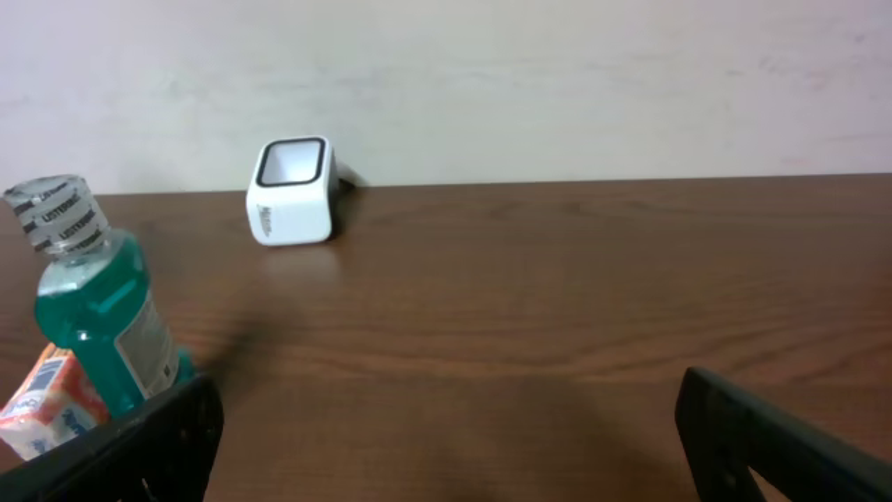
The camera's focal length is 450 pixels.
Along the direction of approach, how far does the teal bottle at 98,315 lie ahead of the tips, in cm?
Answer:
Around 14 centimeters.
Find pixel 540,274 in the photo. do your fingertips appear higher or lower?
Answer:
Lower.
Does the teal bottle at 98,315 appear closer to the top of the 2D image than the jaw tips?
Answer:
Yes.
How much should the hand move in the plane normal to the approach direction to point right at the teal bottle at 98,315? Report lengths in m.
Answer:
Left by 0.19 meters; down by 0.07 meters.
